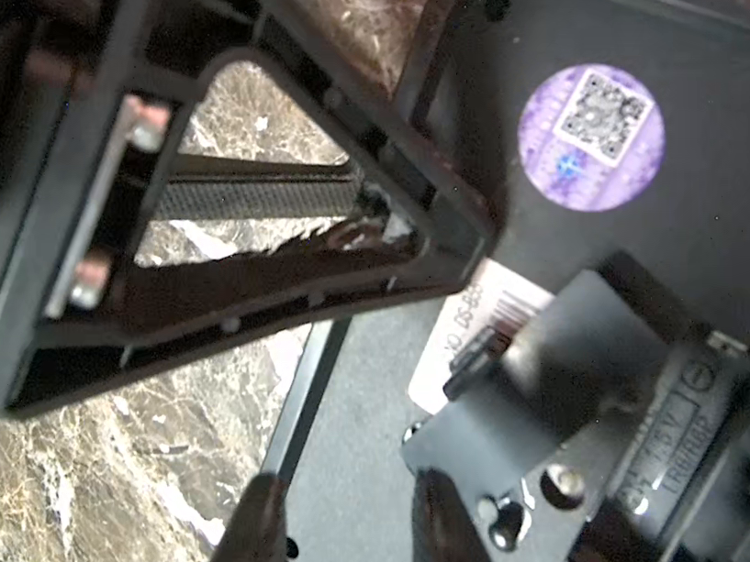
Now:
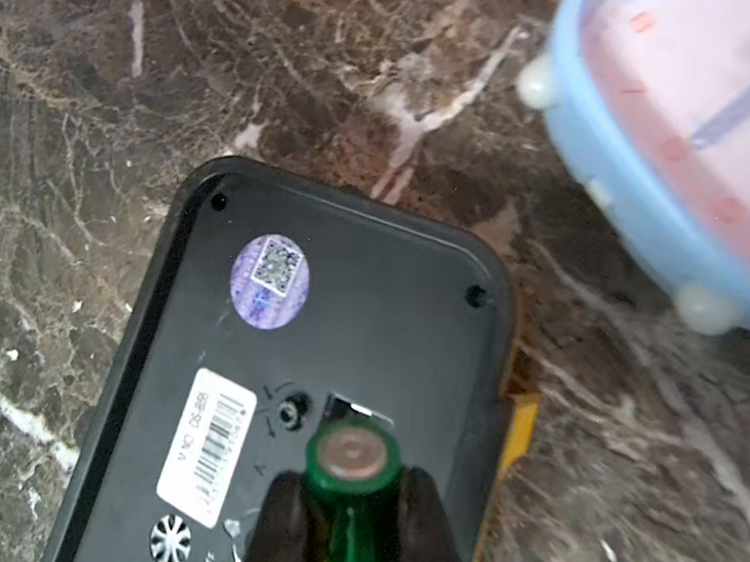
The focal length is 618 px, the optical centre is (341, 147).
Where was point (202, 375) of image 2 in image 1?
[481, 265]
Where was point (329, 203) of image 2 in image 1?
[722, 20]
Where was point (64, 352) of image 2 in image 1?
hidden
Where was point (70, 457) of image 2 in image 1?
hidden
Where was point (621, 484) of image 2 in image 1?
out of view
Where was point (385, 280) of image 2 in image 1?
out of view
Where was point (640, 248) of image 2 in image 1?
out of view
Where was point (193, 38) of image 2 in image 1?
out of view
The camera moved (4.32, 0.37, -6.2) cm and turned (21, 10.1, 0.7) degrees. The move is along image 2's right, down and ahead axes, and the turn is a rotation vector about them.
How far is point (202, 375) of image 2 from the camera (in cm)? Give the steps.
Same point in image 1: (481, 265)
Lens distortion: small, but non-square pixels can throw off triangulation
Depth by eye ≈ 16.6 cm
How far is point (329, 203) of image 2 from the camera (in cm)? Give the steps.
Same point in image 1: (722, 20)
Lens distortion: small, but non-square pixels can throw off triangulation
Depth by eye ≈ 16.3 cm
